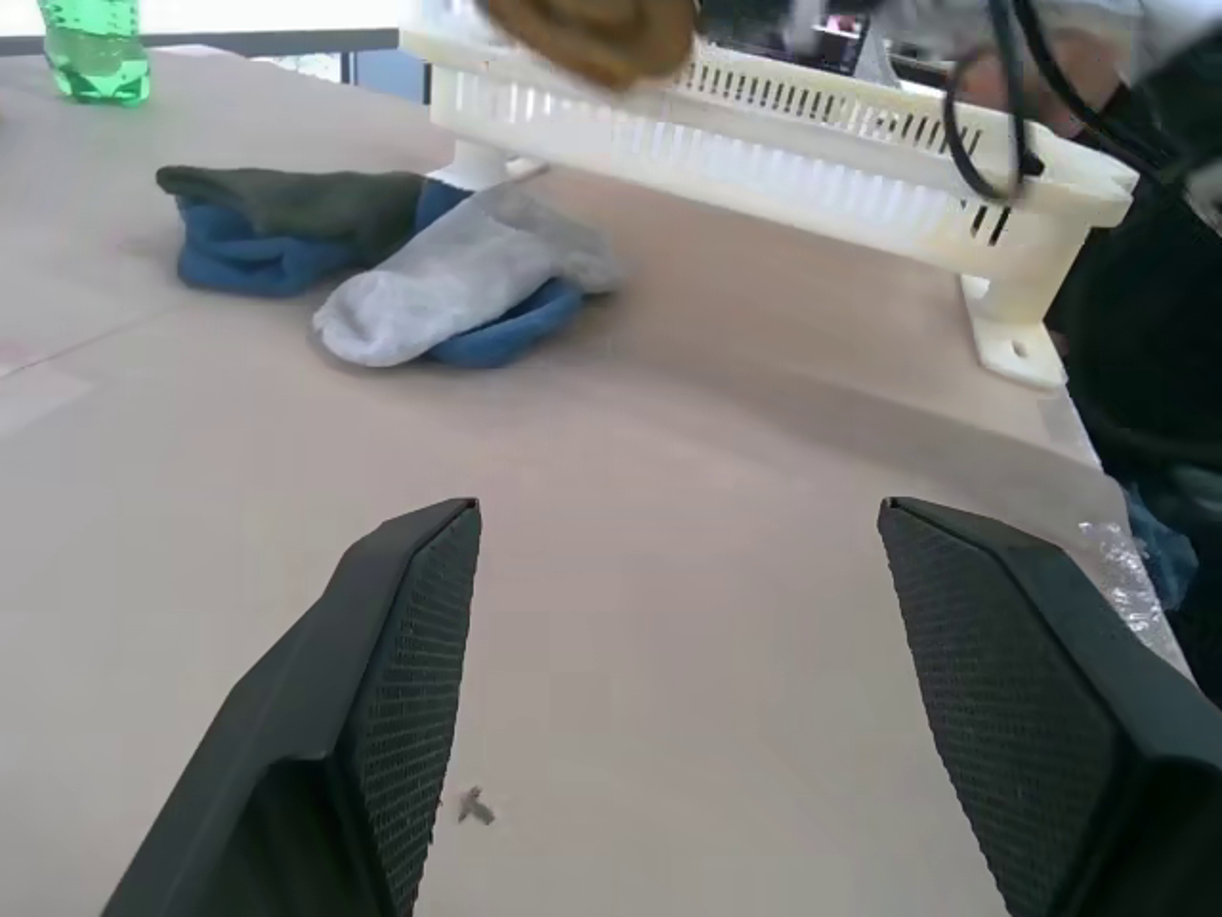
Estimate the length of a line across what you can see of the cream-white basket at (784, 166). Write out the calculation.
True size ≈ 32.2 cm
Opposite edges: (401, 31), (1068, 267)
Size in pixels = √((1068 - 401)² + (267 - 31)²) = 708 px
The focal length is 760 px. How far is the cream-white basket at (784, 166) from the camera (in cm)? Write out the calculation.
Depth = focal length × true size / size in pixels = 760 × 32.2 / 708 = 34.6 cm
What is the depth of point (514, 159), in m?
0.485
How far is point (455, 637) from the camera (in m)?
0.089
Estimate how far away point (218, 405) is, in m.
0.253
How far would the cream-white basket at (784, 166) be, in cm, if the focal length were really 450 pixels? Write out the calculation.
Depth = focal length × true size / size in pixels = 450 × 32.2 / 708 = 20.5 cm
